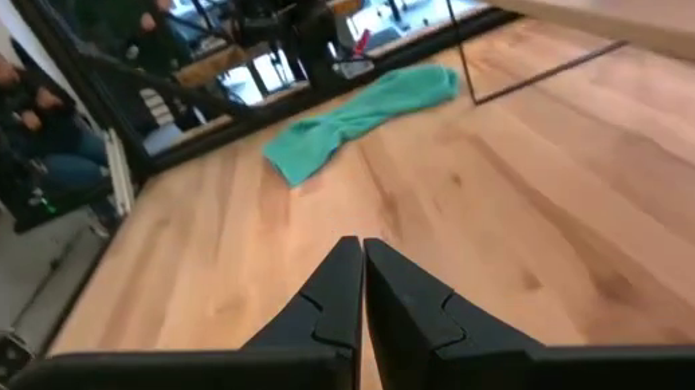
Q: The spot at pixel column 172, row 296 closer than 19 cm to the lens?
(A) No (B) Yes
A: A
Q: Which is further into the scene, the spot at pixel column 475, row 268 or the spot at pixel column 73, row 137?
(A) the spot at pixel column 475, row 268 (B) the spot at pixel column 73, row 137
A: B
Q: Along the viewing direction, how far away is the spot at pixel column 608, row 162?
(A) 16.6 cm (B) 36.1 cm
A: B
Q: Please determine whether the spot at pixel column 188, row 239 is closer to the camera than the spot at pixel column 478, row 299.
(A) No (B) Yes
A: A
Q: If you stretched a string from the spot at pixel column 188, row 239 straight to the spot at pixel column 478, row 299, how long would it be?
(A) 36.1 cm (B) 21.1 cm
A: A
